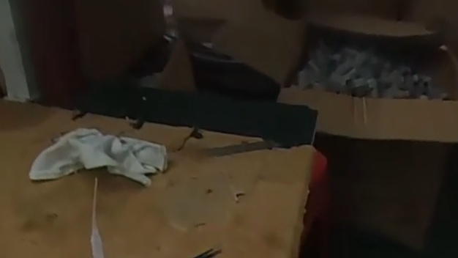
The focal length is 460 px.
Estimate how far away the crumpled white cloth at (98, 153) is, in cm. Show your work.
Edge pixels: (35, 157), (167, 164)
Physical span ≈ 14.0 cm
Span in the image = √((167 − 35)² + (164 − 157)²) = 132 px
Depth = focal length × physical span ÷ span in the image = 460 × 14.0 ÷ 132 = 48.8 cm
